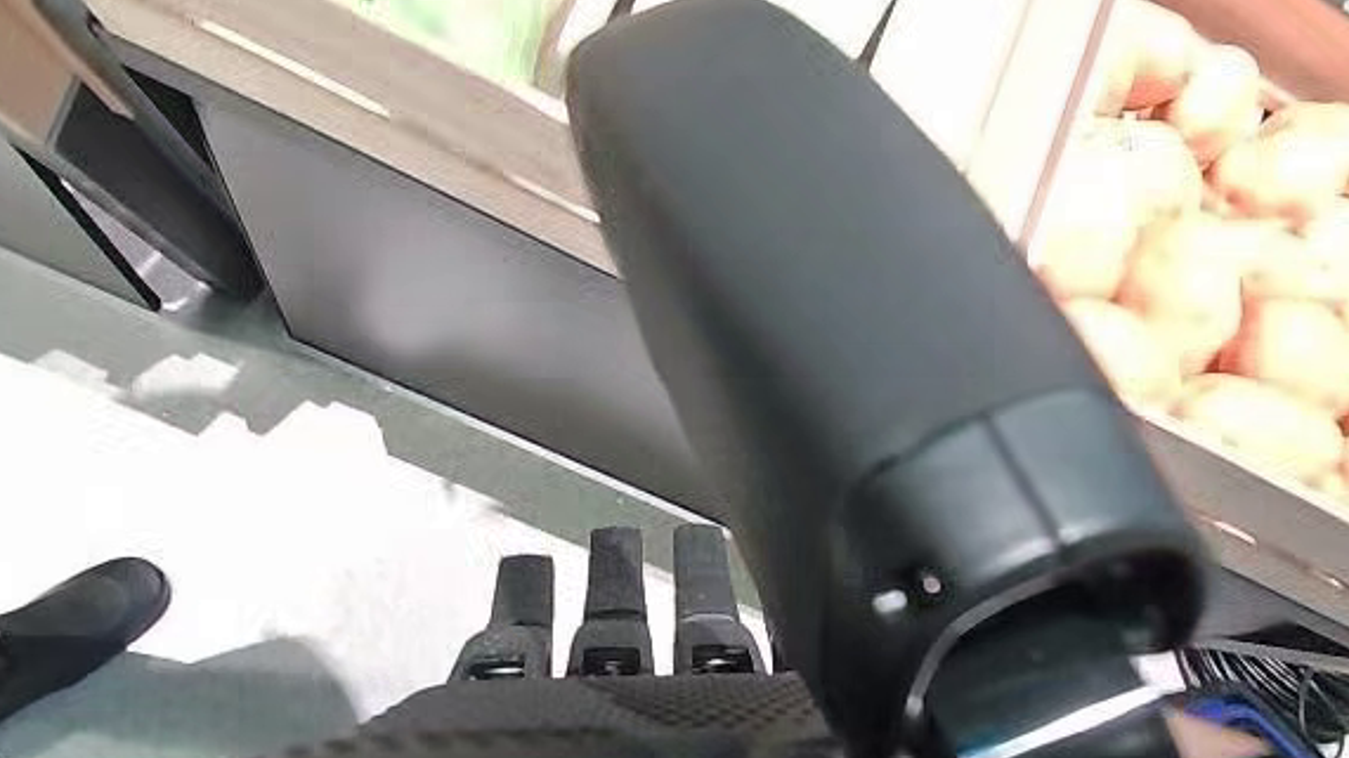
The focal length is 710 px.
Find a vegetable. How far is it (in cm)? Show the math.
Pixel: (1250, 419)
Opposite edges: (1187, 388), (1337, 463)
Apparent size = √((1337 − 1187)² + (463 − 388)²) = 168 px
Physical size ≈ 8.9 cm
Depth = focal length × physical size / apparent size = 710 × 8.9 / 168 = 37.6 cm
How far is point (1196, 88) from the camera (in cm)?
42.4
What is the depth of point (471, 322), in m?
0.551
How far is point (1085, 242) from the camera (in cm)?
36.1
